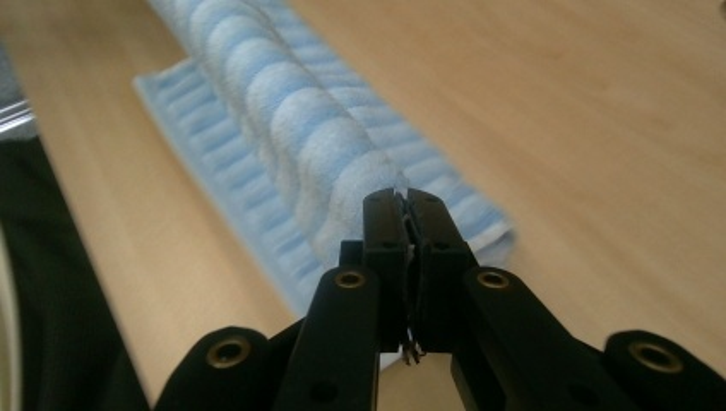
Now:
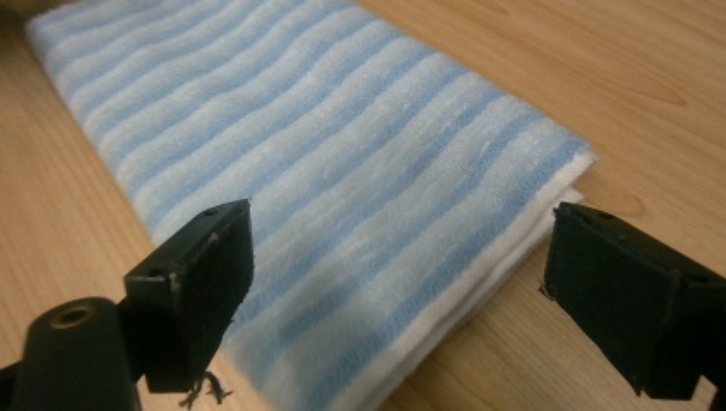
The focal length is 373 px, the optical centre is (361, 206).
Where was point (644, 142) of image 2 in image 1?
[607, 61]
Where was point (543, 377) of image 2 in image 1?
[545, 153]
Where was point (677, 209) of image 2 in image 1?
[620, 91]
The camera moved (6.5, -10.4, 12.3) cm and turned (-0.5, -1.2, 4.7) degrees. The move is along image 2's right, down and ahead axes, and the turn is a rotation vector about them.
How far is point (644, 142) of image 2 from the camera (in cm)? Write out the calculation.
Match in image 1: (607, 61)
Lens distortion: small
Corrected for the turn = (607, 61) rotated by (0.5, 1.2, -4.7) degrees = (606, 35)
Shift in y = 35 - 142 = -107 px
Pixels from centre = 35 - 206 = -171 px
Depth = (focal length * move down - pixels from centre * move ahead) / shift = (373 * (-10.4) - (-171) * 12.3) / (-107) = (-3879.2 - (-2103.3)) / (-107) = -1775.9 / (-107) = 16.6 cm
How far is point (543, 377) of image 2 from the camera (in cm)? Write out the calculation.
Match in image 1: (545, 153)
Lens distortion: small
Corrected for the turn = (545, 153) rotated by (0.5, 1.2, -4.7) degrees = (550, 134)
Shift in y = 134 - 377 = -243 px
Pixels from centre = 134 - 206 = -72 px
Depth = (focal length * move down - pixels from centre * move ahead) / shift = (373 * (-10.4) - (-72) * 12.3) / (-243) = (-3879.2 - (-885.6)) / (-243) = -2993.6 / (-243) = 12.3 cm
